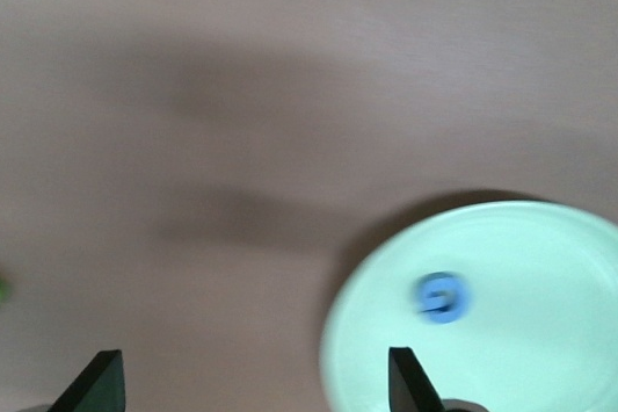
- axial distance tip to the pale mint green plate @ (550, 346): 10.4cm.
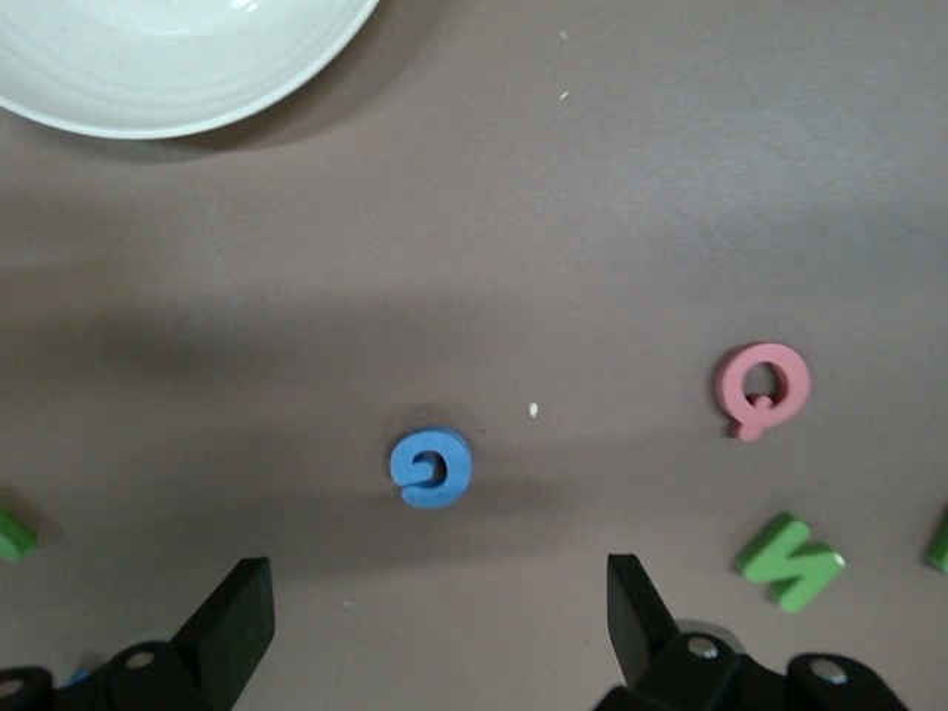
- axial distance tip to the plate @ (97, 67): 4.8cm.
